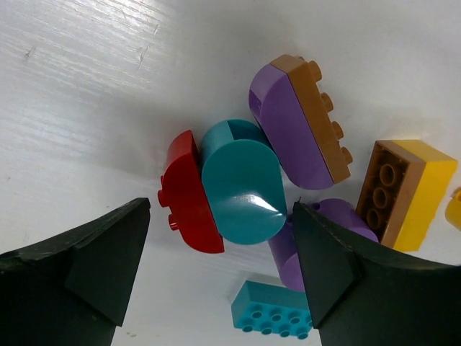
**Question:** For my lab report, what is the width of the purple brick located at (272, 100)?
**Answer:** Roughly 19 millimeters.

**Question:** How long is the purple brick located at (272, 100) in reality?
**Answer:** Roughly 64 millimeters.

